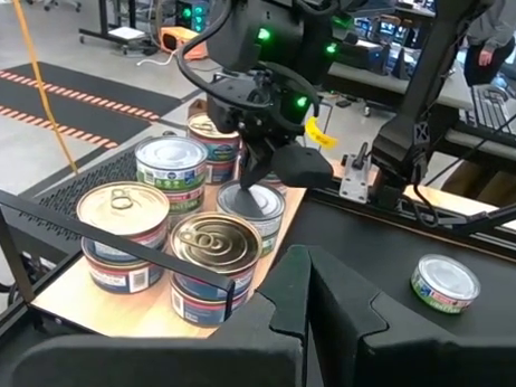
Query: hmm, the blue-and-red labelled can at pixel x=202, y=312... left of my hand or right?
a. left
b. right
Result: a. left
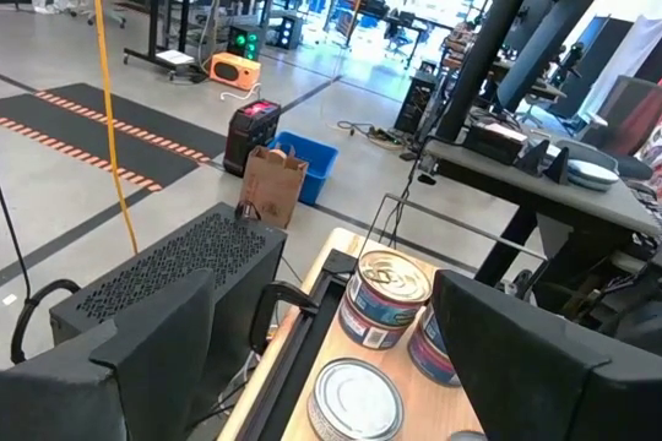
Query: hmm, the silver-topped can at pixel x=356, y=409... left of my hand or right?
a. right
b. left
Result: a. right
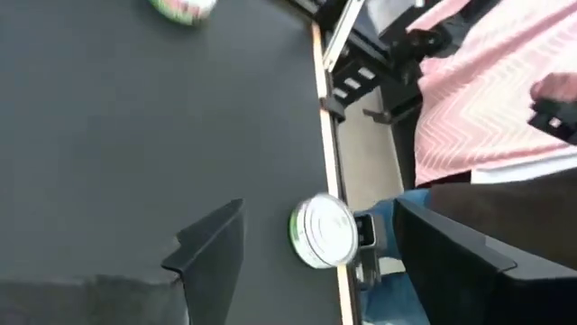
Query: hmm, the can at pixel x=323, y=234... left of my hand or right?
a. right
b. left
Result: a. right
